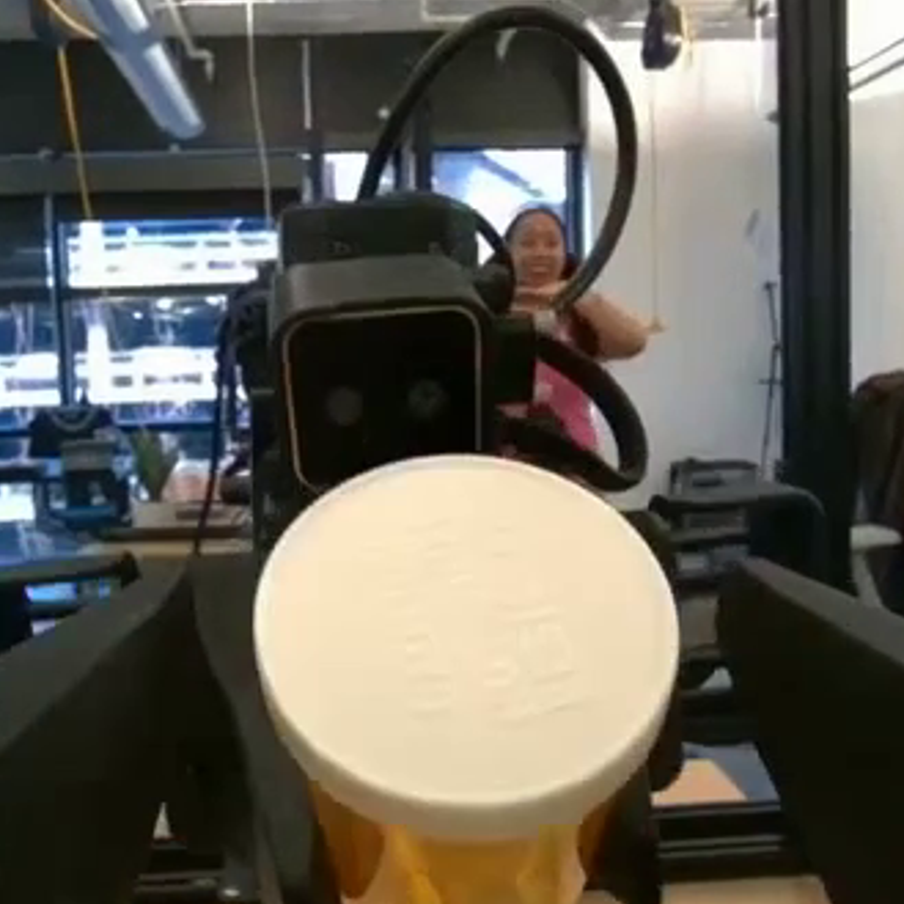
Q1. To pick up the white cap at (468, 630), how wide is it across, in mm? No need to be exact. Answer in JSON.
A1. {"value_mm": 41}

Q2. Guess how far the white cap at (468, 630) is from the lens. I need it in mm. No need to be exact. Answer in JSON.
A2. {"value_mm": 87}

